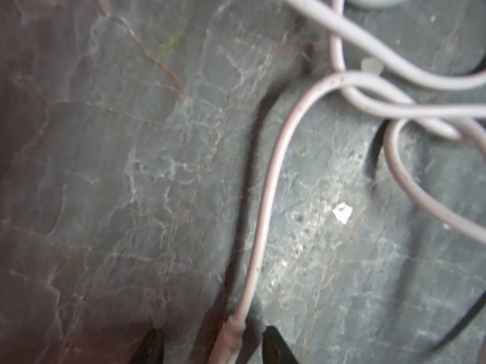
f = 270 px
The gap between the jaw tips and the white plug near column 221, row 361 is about 0.3in.
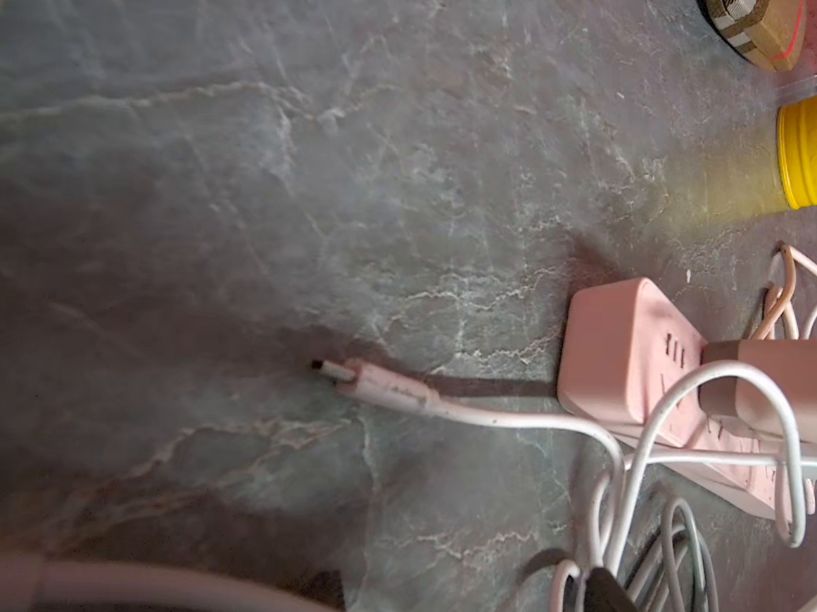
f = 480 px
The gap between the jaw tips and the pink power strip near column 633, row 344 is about 3.3in.
